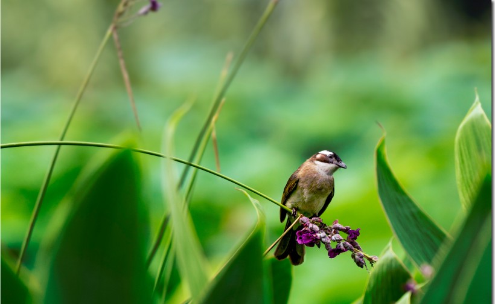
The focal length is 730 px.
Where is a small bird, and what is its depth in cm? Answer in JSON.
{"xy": [307, 198], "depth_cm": 110.0}
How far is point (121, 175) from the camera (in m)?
0.71
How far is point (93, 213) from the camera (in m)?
0.70
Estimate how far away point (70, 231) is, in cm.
69.8
